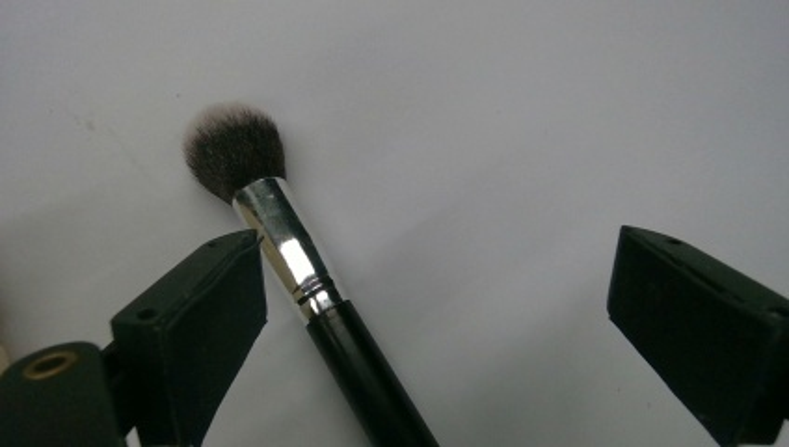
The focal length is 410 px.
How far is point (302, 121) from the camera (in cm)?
17.0
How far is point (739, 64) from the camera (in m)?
0.187
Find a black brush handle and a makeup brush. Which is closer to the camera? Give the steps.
Black brush handle: at (393, 423), depth: about 11.7 cm
Makeup brush: at (233, 153), depth: about 13.9 cm
Comparison: 11.7 < 13.9
Closer to the camera: black brush handle
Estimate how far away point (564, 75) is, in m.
0.183
